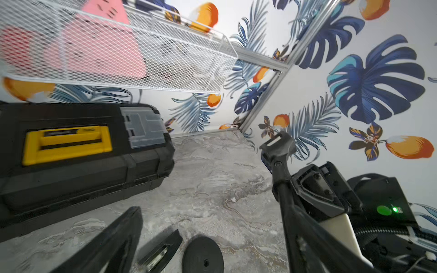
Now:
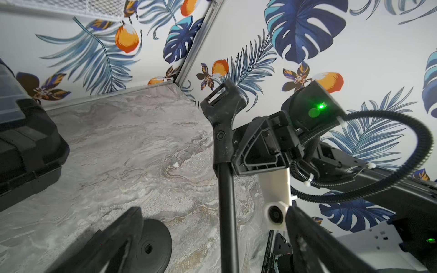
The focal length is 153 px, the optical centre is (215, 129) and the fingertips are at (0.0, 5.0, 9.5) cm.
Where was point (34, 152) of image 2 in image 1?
[163, 162]
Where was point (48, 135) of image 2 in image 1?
[171, 154]
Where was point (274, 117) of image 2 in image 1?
[323, 167]
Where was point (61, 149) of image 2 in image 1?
[172, 164]
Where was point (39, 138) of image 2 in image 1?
[168, 155]
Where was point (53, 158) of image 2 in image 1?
[167, 169]
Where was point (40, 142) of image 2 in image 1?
[167, 157]
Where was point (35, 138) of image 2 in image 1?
[166, 155]
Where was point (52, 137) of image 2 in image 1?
[172, 156]
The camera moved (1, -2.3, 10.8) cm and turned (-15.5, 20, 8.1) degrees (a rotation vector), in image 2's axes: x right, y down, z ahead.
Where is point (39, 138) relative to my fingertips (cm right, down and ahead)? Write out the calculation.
Same point in image 1: (168, 155)
Lens distortion: small
Without the rotation = (168, 155) rotated by (15.5, -20, -8.1) degrees = (103, 126)
Shift in x = 103 - 39 = 64 px
Pixels from centre = 103 - 215 = -112 px
Depth = (focal length * move right - pixels from centre * move ahead) / shift = (153 * 1 - (-112) * 10.8) / 64 = (153 - (-1209.6)) / 64 = 1362.6 / 64 = 21.3 cm
Right of the camera = (x - centre x) * depth / focal length = (39 - 215) * 21.3 / 153 = -24.5 cm
Down from the camera = (y - centre y) * depth / focal length = (138 - 129) * 21.3 / 153 = 1.3 cm
Offset = (right, down, depth) - fingertips = (-24.5, 1.3, 21.3) - (0.0, 5.0, 9.5) = (-24.5, -3.7, 11.8) cm
Between the fingers? no
